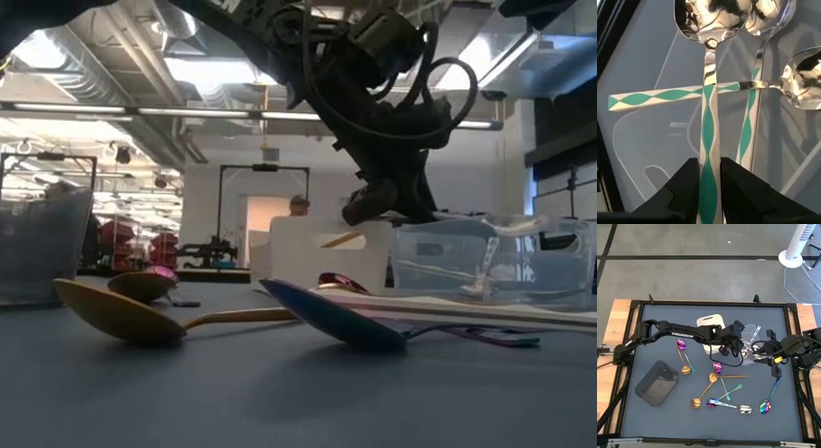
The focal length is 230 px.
| tool-frame planar TCP move to the silver spoon at pixel (710, 28) (meters; positive means right and down) | [0.00, -0.06] |
| the silver spoon at pixel (710, 28) approach depth from the jaw tips (meters) | 0.04 |
